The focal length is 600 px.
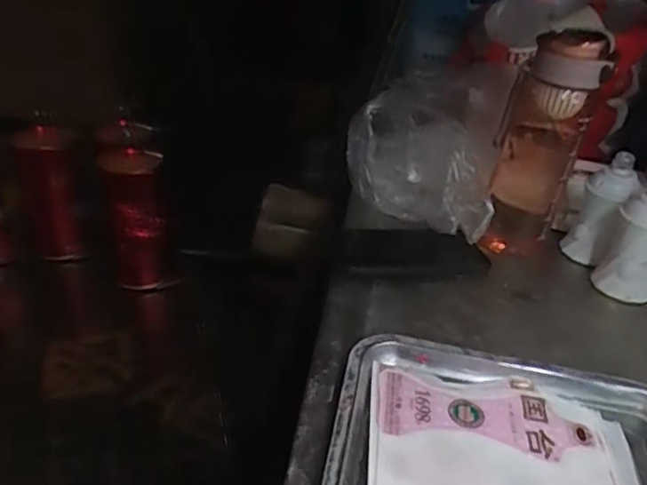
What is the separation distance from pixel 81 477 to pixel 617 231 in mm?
570

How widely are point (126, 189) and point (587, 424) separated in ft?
1.919

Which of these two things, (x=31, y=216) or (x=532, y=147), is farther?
(x=31, y=216)

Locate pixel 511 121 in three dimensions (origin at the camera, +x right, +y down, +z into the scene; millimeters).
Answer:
(198, -128, 651)

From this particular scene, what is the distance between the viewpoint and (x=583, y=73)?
1.928 ft

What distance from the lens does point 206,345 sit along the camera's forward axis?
704 mm

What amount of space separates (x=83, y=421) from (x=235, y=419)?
158mm

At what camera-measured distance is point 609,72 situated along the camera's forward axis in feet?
1.915

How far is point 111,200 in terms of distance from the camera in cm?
78.3

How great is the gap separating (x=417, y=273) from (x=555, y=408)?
0.633 ft

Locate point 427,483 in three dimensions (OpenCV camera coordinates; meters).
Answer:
(0.069, 0.159, 0.404)

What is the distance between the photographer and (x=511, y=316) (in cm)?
61.2

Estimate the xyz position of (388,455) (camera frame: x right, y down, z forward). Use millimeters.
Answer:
(45, 146, 420)

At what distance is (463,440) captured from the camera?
17.56 inches

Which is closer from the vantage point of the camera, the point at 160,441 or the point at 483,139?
the point at 160,441

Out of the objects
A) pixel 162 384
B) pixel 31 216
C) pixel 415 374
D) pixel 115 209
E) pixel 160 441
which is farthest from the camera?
pixel 31 216

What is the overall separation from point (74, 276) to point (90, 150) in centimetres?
24.9

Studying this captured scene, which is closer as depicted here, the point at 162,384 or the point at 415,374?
the point at 415,374

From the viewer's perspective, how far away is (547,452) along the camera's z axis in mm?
443

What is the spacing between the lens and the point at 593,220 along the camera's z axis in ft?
2.186

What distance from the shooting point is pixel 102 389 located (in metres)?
0.654

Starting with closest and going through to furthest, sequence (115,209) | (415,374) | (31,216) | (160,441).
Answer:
(415,374) → (160,441) → (115,209) → (31,216)

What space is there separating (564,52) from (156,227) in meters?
0.515
